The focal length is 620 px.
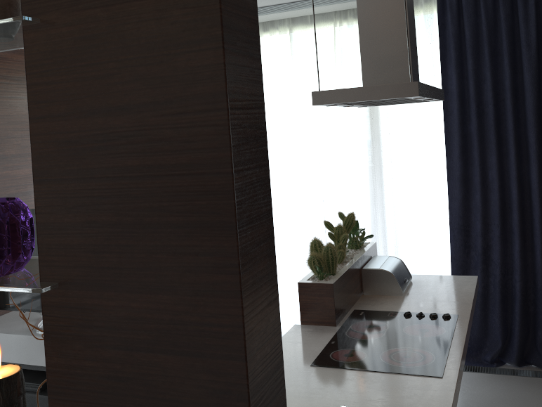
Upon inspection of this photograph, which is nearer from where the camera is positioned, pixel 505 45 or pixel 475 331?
pixel 505 45

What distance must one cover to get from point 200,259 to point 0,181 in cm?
428

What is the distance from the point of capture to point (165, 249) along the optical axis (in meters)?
0.70

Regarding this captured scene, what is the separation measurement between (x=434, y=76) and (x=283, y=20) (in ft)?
4.01

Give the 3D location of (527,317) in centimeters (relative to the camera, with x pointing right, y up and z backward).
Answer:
(172, -75, -441)

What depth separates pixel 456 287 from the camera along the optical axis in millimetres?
3605

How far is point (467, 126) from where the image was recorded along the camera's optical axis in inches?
172

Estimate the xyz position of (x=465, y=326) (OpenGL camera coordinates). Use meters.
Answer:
(0.87, -0.55, -2.95)

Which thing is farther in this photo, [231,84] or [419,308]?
[419,308]

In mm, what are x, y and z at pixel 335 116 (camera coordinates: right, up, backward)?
(493, 667, -4744)

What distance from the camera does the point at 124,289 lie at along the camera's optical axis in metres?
0.73

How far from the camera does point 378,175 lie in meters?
4.64

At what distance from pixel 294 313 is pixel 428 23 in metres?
2.42

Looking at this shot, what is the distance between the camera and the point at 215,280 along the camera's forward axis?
69 cm

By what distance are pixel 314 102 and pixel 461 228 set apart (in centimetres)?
221

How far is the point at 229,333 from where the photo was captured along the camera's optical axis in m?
0.69

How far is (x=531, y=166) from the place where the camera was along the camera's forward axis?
4216mm

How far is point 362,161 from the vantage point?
471 cm

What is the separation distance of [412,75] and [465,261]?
1881mm

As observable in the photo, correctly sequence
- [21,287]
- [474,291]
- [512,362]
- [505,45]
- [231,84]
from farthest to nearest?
1. [512,362]
2. [505,45]
3. [474,291]
4. [21,287]
5. [231,84]

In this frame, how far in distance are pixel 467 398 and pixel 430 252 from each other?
102 centimetres

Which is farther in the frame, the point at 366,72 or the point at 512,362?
the point at 512,362

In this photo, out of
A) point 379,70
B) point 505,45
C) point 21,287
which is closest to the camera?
point 21,287
